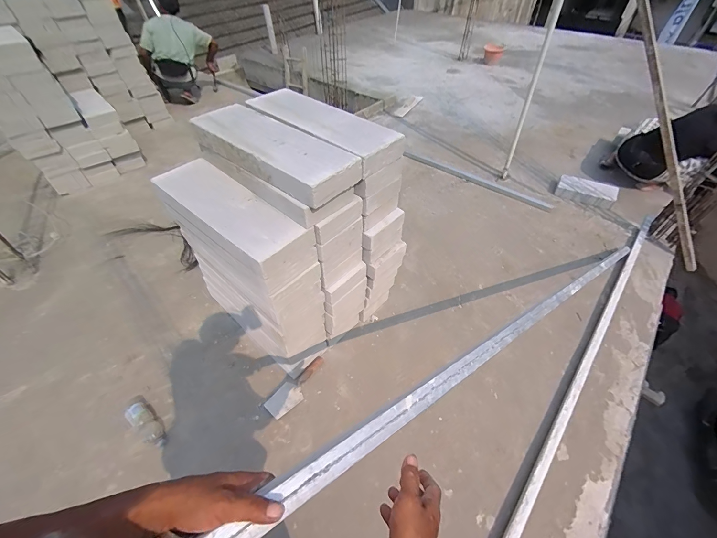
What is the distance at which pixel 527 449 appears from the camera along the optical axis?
1.26 metres

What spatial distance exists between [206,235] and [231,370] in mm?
676

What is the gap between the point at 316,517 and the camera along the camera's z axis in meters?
1.11

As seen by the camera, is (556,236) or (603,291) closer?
(603,291)

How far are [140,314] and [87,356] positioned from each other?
287 mm

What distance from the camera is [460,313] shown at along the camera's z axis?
1.67m

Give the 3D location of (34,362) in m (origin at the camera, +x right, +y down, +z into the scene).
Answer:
(-1.555, 0.449, 1.537)

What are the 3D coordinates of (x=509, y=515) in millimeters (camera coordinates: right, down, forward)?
(513, 839, 1093)

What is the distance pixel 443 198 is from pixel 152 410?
6.854 feet

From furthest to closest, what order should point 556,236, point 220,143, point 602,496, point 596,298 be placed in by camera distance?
point 556,236
point 596,298
point 602,496
point 220,143

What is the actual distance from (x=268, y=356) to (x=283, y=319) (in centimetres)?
50.2

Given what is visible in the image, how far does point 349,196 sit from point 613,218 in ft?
7.18

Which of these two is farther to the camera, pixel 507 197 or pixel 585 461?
pixel 507 197

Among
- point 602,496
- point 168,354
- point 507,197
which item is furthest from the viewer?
point 507,197

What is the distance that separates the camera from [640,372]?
1.47 metres

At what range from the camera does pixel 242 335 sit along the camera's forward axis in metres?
1.56

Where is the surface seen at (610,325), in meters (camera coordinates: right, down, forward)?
(1.253, 0.280, 1.598)

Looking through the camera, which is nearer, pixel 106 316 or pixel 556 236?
pixel 106 316

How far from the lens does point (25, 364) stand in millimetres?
1554

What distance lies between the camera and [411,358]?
1.52 metres

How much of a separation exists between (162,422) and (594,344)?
1931mm

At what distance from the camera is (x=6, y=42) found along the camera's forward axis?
1.75 metres

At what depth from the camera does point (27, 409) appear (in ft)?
4.48
